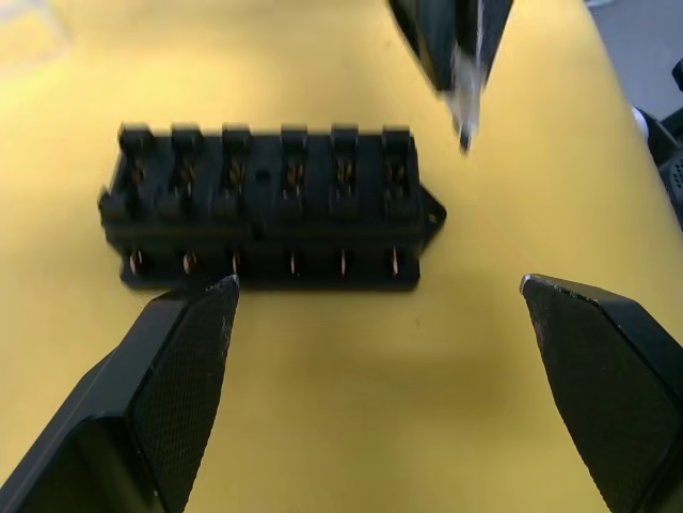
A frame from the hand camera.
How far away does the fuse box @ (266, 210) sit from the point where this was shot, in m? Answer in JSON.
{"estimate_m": 0.116}
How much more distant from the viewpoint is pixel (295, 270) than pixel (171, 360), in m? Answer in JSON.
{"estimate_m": 0.061}
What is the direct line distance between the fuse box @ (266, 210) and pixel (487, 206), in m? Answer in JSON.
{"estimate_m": 0.073}
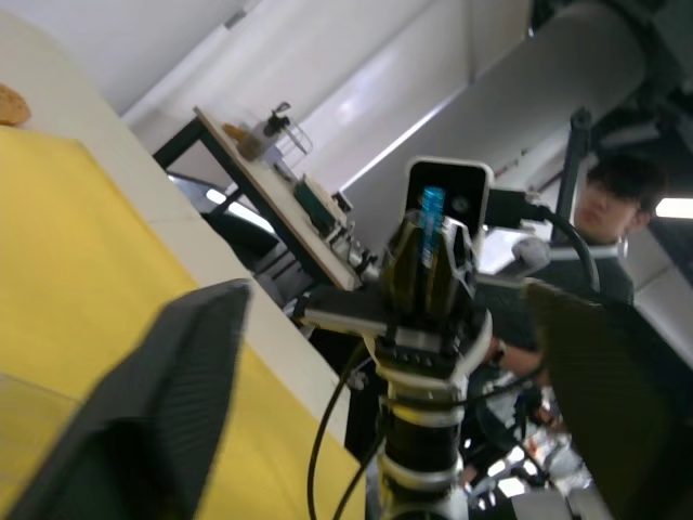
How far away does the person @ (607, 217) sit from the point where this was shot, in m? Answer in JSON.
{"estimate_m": 1.022}
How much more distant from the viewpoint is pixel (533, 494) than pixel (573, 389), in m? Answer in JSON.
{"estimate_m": 0.254}
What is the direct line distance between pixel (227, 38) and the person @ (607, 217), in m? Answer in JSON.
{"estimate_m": 1.172}
